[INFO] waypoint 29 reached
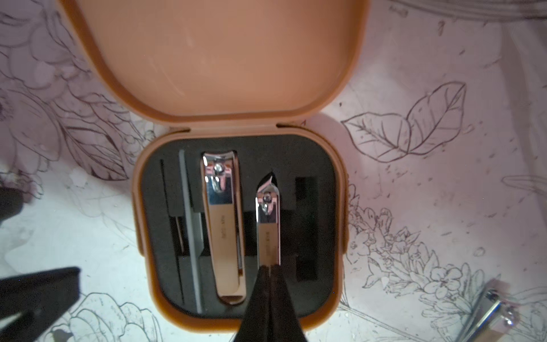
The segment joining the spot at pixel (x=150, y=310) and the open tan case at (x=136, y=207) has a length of 0.079 meters.
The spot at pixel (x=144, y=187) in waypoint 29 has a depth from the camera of 0.097 meters.
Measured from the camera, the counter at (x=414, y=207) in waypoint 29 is 0.113 meters away.
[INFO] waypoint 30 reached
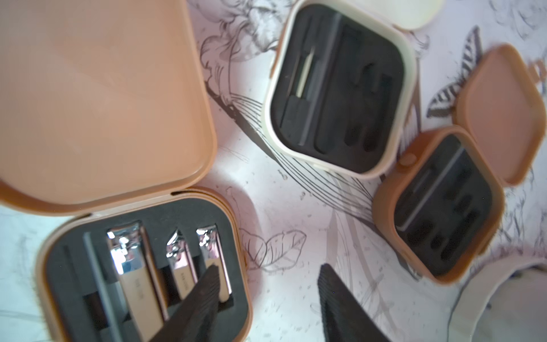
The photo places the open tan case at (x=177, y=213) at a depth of 0.120 meters.
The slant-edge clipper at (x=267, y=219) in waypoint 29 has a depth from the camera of 0.099 meters.
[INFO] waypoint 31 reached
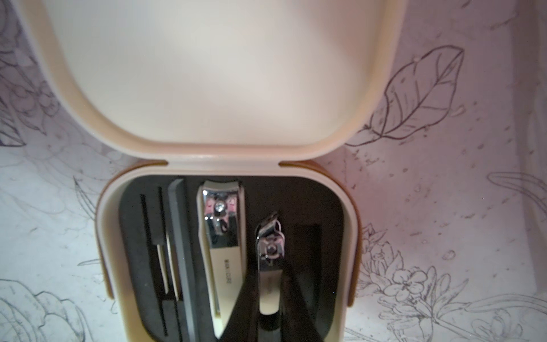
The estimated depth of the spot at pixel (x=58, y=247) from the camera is 0.103 meters.
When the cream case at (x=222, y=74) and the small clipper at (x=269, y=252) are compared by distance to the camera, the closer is the cream case.
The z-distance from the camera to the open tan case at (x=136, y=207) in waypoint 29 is 0.098 meters.
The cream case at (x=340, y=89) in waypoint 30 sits 0.140 meters from the camera.
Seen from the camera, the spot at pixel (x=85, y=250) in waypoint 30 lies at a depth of 0.108 meters.
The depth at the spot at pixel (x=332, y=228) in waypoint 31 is 0.084 meters.
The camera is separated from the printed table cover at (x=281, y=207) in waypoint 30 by 0.149 meters.
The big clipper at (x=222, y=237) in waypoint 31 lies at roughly 0.079 meters from the camera.
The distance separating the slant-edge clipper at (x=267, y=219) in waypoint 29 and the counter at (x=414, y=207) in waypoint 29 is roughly 0.088 meters.
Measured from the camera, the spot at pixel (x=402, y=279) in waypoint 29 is 0.120 meters away.
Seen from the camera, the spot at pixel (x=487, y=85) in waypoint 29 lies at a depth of 0.102 meters.
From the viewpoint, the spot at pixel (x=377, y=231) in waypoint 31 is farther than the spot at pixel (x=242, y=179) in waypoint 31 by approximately 0.021 meters.
